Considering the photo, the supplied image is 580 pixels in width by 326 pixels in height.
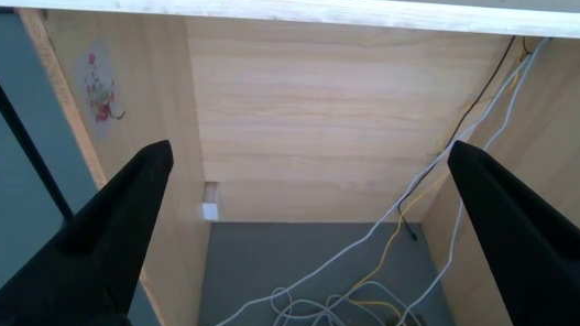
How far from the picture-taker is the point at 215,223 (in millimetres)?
1199

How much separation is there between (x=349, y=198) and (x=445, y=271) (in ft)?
1.17

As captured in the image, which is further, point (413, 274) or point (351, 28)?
point (413, 274)

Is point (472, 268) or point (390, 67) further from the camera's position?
point (472, 268)

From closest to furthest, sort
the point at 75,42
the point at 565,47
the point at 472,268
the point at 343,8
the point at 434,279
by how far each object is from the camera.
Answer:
the point at 343,8
the point at 75,42
the point at 565,47
the point at 472,268
the point at 434,279

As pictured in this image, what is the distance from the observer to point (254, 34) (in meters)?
0.76

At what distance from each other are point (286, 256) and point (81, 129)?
34.81 inches

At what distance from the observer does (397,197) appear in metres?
1.17

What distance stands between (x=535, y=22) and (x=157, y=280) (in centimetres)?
58.6

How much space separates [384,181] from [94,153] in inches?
34.80

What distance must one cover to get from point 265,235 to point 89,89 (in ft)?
2.96

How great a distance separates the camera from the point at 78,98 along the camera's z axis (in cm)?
32.3

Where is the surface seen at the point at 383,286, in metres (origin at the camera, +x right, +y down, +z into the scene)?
(0.280, 0.371, 1.103)

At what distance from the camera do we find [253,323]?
3.326ft

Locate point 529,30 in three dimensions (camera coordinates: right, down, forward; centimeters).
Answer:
(17.1, -9.4, 26.5)

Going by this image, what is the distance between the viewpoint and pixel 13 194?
1208 millimetres

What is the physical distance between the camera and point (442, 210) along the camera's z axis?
3.700 ft

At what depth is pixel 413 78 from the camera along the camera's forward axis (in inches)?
33.71

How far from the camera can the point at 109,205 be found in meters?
0.10

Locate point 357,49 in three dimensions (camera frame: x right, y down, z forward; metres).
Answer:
(0.144, -0.242, 0.794)

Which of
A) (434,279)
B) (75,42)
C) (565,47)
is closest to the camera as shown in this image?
(75,42)

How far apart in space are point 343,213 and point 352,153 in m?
0.27

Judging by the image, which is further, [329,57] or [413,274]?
[413,274]
